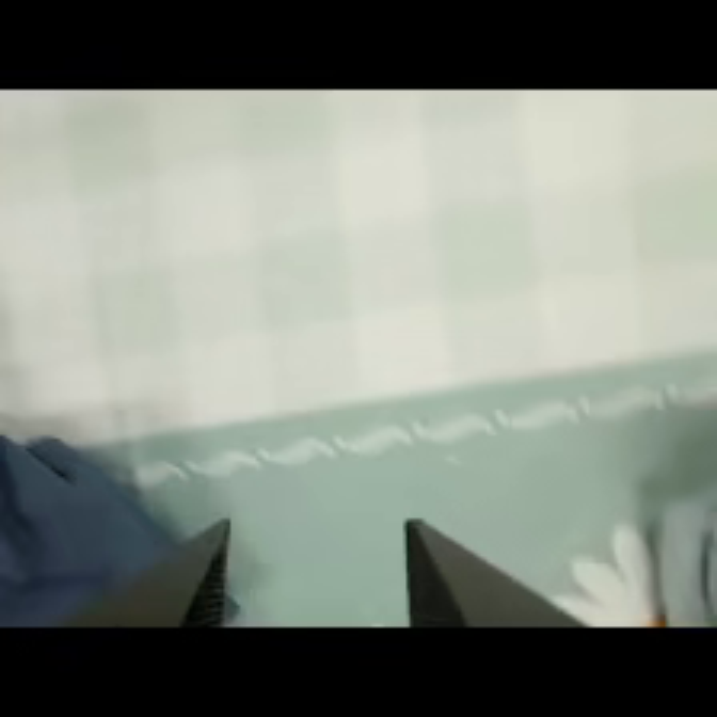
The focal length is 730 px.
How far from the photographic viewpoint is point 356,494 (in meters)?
0.348

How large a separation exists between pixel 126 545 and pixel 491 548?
0.171 meters

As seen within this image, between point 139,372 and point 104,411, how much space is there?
0.089 ft

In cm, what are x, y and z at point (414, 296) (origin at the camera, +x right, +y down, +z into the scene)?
(4.7, -4.7, 33.6)

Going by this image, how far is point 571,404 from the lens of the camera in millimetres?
328

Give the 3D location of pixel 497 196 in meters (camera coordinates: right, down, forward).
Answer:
(0.083, -0.090, 0.326)

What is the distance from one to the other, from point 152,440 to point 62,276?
0.092m

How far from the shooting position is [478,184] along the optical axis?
32.7 cm

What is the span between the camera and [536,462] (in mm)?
332

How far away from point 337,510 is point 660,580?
147 millimetres

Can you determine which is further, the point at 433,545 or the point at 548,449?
the point at 548,449

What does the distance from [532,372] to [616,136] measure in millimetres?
107

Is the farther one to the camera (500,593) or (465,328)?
(465,328)

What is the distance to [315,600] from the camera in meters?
0.356

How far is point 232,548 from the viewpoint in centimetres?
36.2

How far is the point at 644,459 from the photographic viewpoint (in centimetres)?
32.3

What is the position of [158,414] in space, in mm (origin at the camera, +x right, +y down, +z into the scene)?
(-75, 8, 361)

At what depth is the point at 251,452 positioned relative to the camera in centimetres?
35.5

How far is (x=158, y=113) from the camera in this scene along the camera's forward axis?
0.346 metres

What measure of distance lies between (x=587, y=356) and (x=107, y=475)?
233 millimetres
